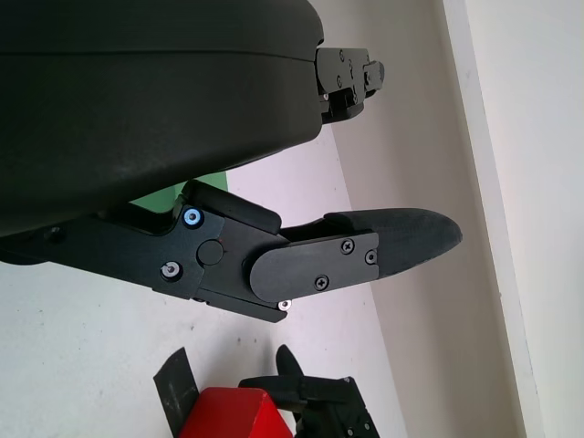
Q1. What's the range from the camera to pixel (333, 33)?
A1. 580 millimetres

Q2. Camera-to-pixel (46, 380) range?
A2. 148 millimetres

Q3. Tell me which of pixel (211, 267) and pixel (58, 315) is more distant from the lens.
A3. pixel (58, 315)

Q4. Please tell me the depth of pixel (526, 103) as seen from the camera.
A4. 527 millimetres

